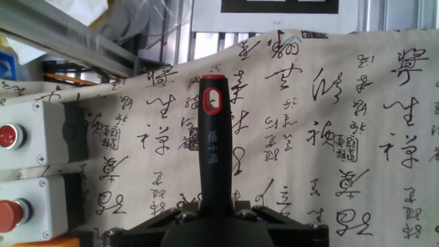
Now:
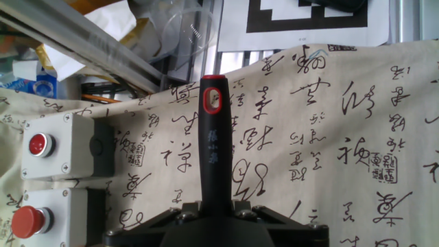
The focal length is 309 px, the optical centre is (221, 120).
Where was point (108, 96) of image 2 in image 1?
[73, 75]
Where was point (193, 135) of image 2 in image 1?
[171, 119]
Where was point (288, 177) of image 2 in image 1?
[262, 158]
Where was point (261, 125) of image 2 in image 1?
[238, 109]
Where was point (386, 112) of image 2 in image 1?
[351, 98]
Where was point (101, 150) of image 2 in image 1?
[73, 135]
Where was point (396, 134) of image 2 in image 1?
[358, 118]
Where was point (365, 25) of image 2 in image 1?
[336, 12]
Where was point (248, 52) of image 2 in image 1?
[223, 33]
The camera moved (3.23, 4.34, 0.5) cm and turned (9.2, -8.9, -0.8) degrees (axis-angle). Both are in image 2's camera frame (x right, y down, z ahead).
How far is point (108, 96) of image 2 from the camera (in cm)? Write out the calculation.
In image 1: (73, 75)
Lens distortion: small
Without the rotation = (73, 75) rotated by (-9.2, 8.9, 0.8) degrees = (130, 125)
Parallax in y = 125 - 96 = 29 px
Pixels from centre = 125 - 120 = 5 px
Depth = (focal length · move down - pixels from centre · move ahead) / parallax = (309 · 4.34 - 5 · 0.5) / 29 = (1341.06 - 2.5) / 29 = 1338.56 / 29 = 46.2 cm
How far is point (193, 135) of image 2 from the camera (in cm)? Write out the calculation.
In image 1: (171, 119)
Lens distortion: small
Without the rotation = (171, 119) rotated by (-9.2, 8.9, 0.8) degrees = (219, 168)
Parallax in y = 168 - 135 = 33 px
Pixels from centre = 168 - 120 = 48 px
Depth = (focal length · move down - pixels from centre · move ahead) / parallax = (309 · 4.34 - 48 · 0.5) / 33 = (1341.06 - 24) / 33 = 1317.06 / 33 = 39.9 cm
